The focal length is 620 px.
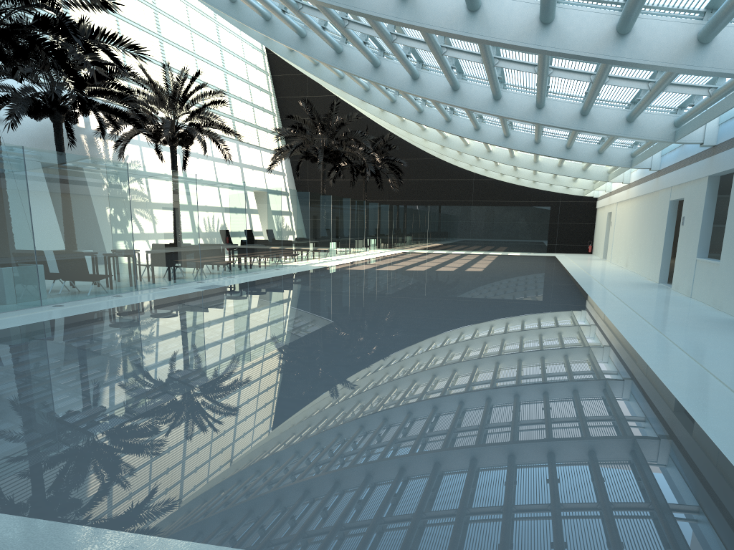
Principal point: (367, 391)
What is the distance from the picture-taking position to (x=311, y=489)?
3.72 meters

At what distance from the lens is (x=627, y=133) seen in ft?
44.0

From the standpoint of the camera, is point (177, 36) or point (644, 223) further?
point (177, 36)

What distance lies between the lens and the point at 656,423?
5.09m

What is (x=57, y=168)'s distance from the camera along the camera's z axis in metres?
11.1

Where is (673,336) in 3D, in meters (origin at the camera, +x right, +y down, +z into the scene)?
(4.42, -0.79, 9.01)

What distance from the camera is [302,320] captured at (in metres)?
10.2

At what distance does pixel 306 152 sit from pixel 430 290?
626 inches

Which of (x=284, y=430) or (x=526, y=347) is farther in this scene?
(x=526, y=347)

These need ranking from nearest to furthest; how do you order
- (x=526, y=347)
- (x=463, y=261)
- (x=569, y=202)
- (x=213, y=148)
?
(x=526, y=347) → (x=463, y=261) → (x=213, y=148) → (x=569, y=202)

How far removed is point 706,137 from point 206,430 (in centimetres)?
1299

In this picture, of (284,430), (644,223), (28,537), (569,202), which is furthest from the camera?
(569,202)

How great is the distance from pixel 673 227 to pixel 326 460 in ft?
54.4

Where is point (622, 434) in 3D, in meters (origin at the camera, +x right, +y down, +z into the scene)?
(1.97, 0.33, 4.81)

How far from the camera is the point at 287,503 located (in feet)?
11.6

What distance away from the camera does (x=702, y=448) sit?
4.52m

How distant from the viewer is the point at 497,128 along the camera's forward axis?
1959cm

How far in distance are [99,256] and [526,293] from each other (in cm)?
949

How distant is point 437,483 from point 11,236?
945 centimetres

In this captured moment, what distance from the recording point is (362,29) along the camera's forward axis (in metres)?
11.5

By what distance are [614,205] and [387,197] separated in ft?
49.7

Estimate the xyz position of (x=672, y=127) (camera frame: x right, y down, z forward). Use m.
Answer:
(6.45, -5.58, 13.19)

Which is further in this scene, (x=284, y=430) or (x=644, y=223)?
(x=644, y=223)
